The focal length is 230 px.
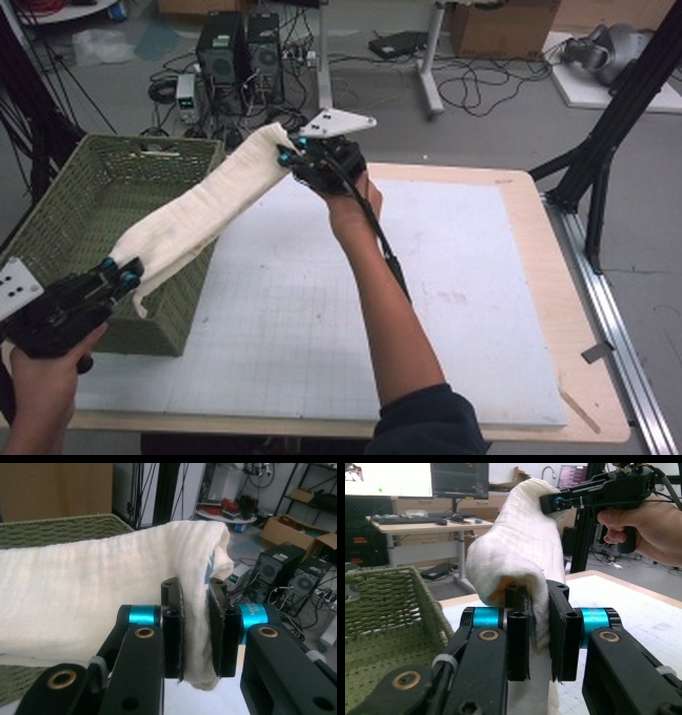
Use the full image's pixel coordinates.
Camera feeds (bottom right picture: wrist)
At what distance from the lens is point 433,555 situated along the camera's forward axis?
6.450 feet

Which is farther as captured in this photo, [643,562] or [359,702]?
[643,562]

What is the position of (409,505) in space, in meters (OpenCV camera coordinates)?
(-1.056, -0.852, 2.296)

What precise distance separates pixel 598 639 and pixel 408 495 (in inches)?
73.37

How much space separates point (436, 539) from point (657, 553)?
2328 millimetres

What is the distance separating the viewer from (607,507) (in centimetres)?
27.7

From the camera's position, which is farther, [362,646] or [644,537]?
[362,646]

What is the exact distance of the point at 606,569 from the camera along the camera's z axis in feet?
9.79

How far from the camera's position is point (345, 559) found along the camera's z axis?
2.49 meters

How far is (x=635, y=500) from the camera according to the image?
26.2 cm

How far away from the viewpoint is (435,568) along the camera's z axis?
247.1 centimetres

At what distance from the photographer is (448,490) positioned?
5.817 feet

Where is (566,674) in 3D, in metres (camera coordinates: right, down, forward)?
(0.019, 0.030, 0.080)

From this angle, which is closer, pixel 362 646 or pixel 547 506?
pixel 547 506

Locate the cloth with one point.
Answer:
[521,551]

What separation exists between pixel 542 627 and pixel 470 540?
98.34 inches

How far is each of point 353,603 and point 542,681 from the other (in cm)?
38.5

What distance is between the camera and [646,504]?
267 millimetres
